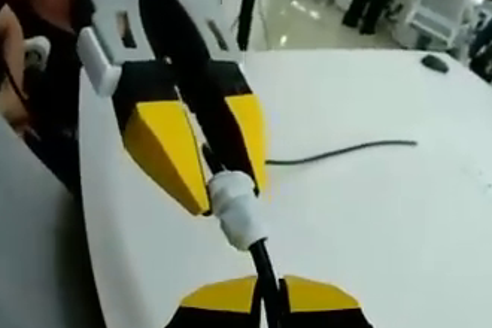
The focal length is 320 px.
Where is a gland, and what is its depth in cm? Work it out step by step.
Pixel: (233, 206)
Endpoints: (221, 171), (251, 245)
Size in the image = sqrt((251 - 221)**2 + (245 - 171)**2) = 80 px
Real size ~ 3.2 cm
Distance = focal length * real size / size in the image = 320 * 3.2 / 80 = 12.8 cm
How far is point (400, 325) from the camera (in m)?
0.247
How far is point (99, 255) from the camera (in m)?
0.260
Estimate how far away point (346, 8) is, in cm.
392.8
